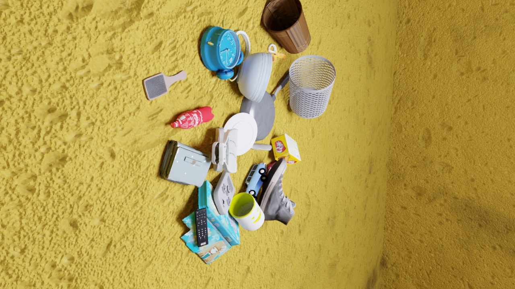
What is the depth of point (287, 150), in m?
1.306
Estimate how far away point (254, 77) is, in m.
1.040
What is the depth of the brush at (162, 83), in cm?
86.6
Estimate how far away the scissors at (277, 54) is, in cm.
128.1
